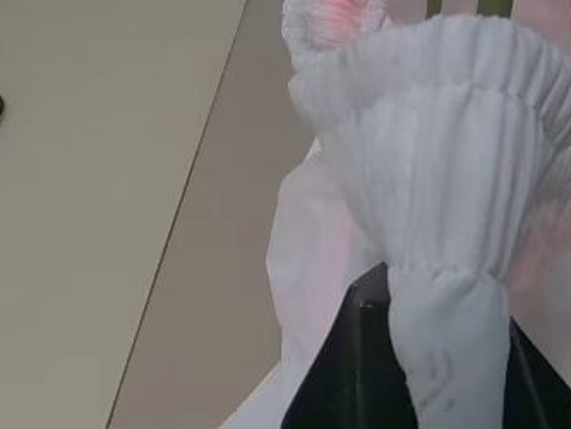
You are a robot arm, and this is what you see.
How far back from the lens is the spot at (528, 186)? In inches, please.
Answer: Maybe 2.6 inches.
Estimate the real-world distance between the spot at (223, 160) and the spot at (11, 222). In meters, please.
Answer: They're about 0.156 meters apart.
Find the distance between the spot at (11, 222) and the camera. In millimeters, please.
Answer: Roughly 456 millimeters from the viewpoint.
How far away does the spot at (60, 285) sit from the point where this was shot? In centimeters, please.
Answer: Around 39.4 centimeters.
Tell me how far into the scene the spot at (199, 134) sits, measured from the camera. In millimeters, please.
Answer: That's 430 millimeters.
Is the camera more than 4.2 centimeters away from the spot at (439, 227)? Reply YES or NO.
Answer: YES
